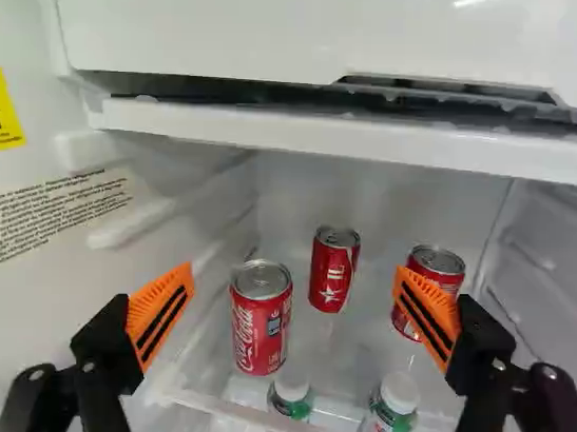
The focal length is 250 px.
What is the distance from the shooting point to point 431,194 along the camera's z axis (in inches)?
14.23

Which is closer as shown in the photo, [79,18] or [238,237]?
[79,18]

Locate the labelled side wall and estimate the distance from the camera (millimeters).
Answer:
(13, 205), 117 millimeters

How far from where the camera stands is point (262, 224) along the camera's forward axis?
44.3 centimetres

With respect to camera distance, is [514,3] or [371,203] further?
[371,203]

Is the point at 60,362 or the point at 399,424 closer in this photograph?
the point at 60,362

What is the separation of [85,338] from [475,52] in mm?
176

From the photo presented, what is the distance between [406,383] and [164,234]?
295 mm

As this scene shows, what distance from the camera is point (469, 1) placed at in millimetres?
80

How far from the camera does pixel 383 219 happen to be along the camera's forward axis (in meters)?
0.394

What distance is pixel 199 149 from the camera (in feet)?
0.814

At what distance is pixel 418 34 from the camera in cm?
8.6

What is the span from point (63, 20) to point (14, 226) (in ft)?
0.315

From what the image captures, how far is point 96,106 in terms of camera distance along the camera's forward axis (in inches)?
5.56

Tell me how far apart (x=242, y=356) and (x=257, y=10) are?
26.2 cm

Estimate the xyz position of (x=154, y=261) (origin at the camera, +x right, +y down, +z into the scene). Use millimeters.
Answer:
(-111, 38, 213)

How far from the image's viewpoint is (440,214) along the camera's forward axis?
0.369 meters

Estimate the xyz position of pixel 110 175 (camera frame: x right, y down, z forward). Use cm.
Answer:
(-11.3, -2.6, 16.3)
